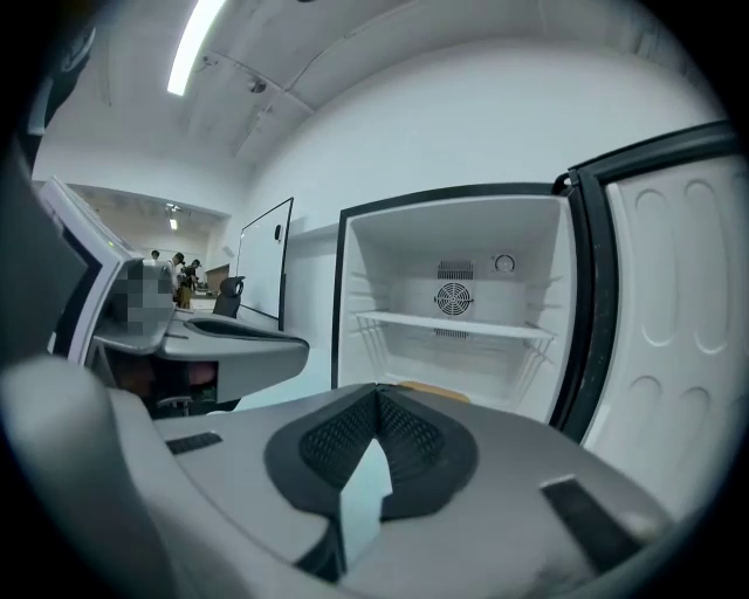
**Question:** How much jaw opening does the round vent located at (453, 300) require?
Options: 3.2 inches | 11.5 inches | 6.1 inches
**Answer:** 3.2 inches

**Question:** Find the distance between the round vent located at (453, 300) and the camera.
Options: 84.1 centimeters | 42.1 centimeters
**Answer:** 42.1 centimeters

